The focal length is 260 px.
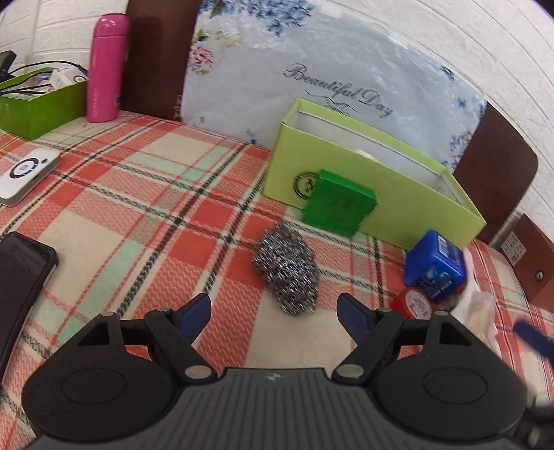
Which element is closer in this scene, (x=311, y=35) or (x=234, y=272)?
(x=234, y=272)

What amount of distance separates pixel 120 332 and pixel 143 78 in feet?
1.495

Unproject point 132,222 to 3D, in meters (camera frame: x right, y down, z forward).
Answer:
(-0.127, -0.011, 0.207)

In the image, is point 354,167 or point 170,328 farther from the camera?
point 354,167

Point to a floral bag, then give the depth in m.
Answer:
(311,80), 0.328 m

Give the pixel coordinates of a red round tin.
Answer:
[413, 303]

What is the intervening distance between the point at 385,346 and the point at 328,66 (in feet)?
1.216

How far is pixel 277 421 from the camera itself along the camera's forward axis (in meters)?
0.044

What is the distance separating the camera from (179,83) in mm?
355

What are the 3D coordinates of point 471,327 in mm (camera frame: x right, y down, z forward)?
(191, 90, 182)

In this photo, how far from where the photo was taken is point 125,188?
232 mm

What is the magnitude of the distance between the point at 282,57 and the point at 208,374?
1.274 ft

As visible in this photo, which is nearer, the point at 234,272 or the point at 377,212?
the point at 234,272

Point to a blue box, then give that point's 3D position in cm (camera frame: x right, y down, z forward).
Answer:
(434,266), at (16.3, 3.3, 22.3)

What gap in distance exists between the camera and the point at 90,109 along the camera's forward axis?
32.0 cm

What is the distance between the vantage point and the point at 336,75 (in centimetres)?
31.7

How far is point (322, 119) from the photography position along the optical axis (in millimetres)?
359

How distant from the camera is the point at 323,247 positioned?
256 millimetres

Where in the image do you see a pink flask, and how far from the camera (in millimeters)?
[105, 68], 284 millimeters

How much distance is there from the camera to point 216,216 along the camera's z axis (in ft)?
0.802

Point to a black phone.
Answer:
(17, 273)

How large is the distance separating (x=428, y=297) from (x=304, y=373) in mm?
248

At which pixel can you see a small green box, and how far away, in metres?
[337,205], 0.254 metres
